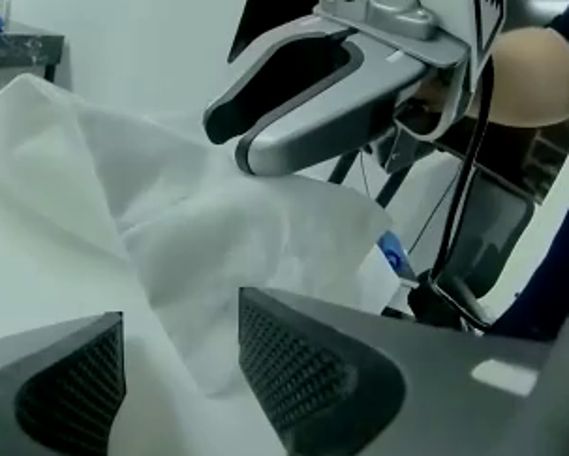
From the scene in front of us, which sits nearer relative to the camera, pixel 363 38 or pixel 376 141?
pixel 363 38

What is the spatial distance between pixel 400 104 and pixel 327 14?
0.250ft

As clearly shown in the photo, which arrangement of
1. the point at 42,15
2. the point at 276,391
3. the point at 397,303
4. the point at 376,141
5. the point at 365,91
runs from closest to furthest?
the point at 276,391 → the point at 365,91 → the point at 376,141 → the point at 42,15 → the point at 397,303

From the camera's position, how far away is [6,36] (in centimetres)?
54.1

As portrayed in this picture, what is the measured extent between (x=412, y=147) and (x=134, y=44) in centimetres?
123.0

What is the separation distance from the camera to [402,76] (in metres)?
0.128

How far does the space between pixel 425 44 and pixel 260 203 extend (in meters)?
0.118

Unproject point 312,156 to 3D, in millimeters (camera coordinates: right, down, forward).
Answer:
(14, -32, 131)

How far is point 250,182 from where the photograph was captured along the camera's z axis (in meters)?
0.127

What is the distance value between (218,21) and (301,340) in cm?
118.9

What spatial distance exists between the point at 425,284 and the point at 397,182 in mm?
537

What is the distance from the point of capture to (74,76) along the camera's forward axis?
3.159 feet

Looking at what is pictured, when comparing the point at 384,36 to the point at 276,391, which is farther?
the point at 384,36

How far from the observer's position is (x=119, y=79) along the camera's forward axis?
3.270 feet

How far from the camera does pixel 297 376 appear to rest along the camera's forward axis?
0.085 meters

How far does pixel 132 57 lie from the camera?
94.7 cm

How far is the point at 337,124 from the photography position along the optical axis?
12.4cm

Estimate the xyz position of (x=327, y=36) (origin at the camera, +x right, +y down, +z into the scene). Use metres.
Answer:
(0.032, -0.108, 0.147)

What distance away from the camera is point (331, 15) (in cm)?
15.4

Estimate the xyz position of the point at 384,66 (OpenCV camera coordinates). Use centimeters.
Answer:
(5.3, -7.5, 13.0)

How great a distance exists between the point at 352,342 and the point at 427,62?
13.2 cm

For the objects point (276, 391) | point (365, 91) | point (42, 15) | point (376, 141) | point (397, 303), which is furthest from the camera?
point (397, 303)

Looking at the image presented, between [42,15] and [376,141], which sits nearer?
[376,141]
